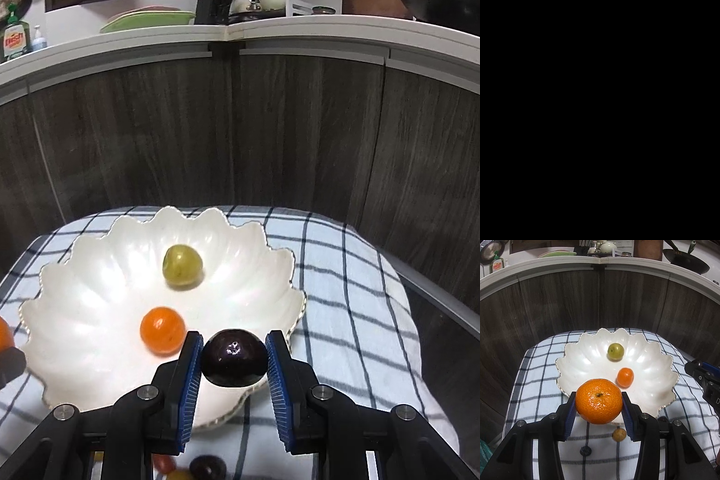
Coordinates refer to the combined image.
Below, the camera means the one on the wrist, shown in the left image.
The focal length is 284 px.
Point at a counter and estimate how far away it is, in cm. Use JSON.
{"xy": [276, 32], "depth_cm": 38.9}
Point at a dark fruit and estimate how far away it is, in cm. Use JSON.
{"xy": [207, 470], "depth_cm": 16.7}
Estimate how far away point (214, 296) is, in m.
0.325
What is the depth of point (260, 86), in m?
0.517
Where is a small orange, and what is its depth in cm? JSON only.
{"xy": [162, 329], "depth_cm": 24.7}
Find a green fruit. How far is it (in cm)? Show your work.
Position in the image: (182, 265)
Opposite edges: (162, 266), (203, 266)
Span in the image = 203 - 162 = 41 px
Physical span ≈ 4.7 cm
Distance = focal length · physical span / span in the image = 284 · 4.7 / 41 = 32.6 cm
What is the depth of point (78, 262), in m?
0.315
